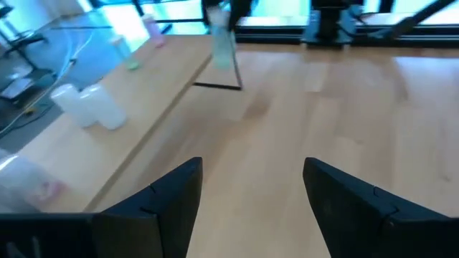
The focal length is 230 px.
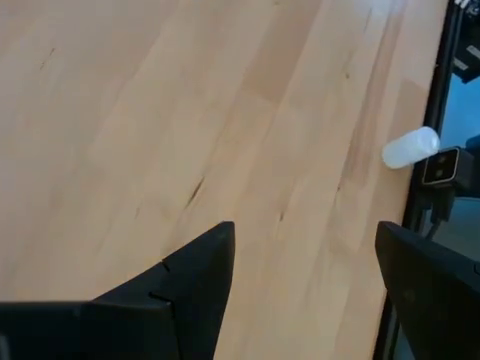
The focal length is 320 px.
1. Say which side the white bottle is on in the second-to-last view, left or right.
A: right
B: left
B
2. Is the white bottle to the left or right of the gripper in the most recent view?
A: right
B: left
A
